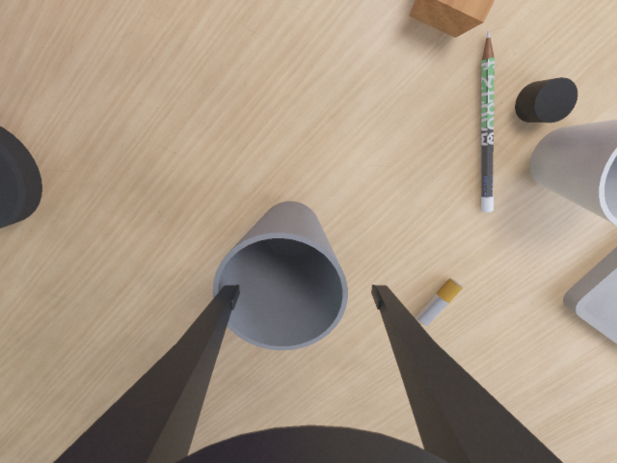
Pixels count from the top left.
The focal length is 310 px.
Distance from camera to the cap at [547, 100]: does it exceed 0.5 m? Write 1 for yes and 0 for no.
0
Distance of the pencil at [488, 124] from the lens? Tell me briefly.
0.238 m.
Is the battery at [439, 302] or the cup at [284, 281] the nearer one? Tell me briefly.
The cup, it seems.
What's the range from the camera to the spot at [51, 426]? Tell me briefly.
Its depth is about 0.360 m.
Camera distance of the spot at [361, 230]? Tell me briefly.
It's roughly 0.277 m from the lens.
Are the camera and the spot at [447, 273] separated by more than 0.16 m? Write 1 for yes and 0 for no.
1
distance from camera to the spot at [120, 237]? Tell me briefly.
I'd estimate 0.279 m.
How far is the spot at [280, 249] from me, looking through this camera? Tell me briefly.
About 0.279 m.
